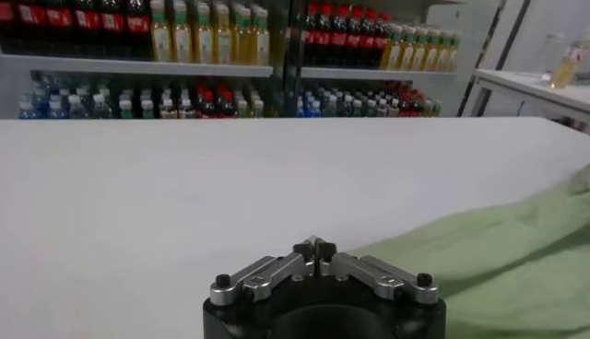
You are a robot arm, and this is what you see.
the point at (440, 135) distance from the point at (93, 23) (cm) = 107.5
the point at (578, 181) depth (from camera) (cm) = 49.0
real distance the point at (215, 174) to the point at (446, 79) (cm) = 152.7
less depth (the point at (93, 23) vs the point at (543, 133)) = point at (543, 133)
farthest of the point at (206, 190) and the point at (446, 79) = point at (446, 79)
